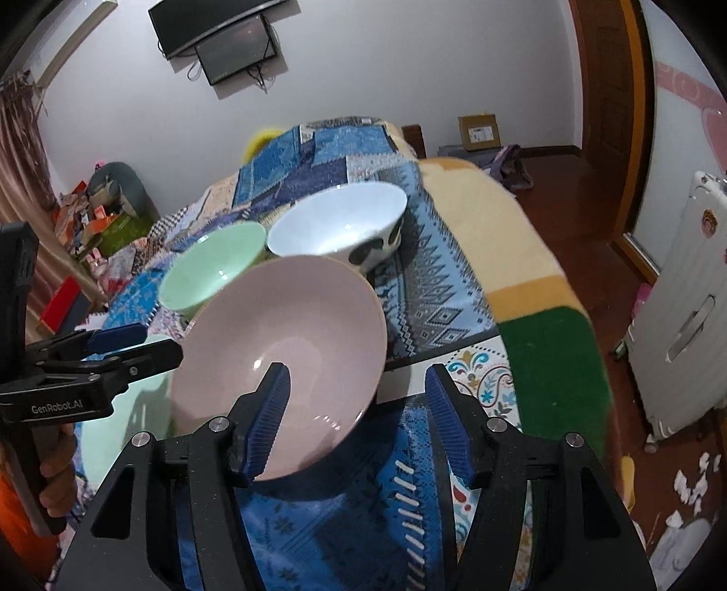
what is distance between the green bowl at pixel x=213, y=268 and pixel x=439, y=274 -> Close to 278 millimetres.
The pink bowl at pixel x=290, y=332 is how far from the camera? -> The pink bowl at pixel x=290, y=332 sits about 227 millimetres away.
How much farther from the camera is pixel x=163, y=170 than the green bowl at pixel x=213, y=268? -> Pixel x=163, y=170 sits 984 millimetres further back.
